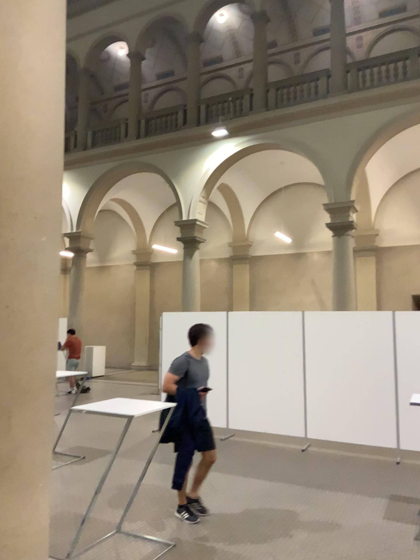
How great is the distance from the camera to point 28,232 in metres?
2.49

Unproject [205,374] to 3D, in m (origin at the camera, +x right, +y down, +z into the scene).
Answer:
(-0.03, 0.91, 4.24)

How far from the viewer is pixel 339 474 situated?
196 inches

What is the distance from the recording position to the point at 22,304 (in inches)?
95.9

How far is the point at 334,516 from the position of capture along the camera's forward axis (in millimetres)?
4113

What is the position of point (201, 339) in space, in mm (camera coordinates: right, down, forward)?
(-71, 592, 4219)

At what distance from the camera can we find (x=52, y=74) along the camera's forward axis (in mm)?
2654

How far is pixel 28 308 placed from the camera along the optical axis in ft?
8.06

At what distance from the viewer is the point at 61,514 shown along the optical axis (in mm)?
4117

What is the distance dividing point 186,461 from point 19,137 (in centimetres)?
292

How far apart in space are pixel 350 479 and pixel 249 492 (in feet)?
3.64

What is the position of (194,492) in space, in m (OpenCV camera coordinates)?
(-0.13, 1.95, 4.14)

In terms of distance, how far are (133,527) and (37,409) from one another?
202 cm

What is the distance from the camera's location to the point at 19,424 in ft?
7.82

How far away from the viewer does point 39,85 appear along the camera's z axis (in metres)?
2.60
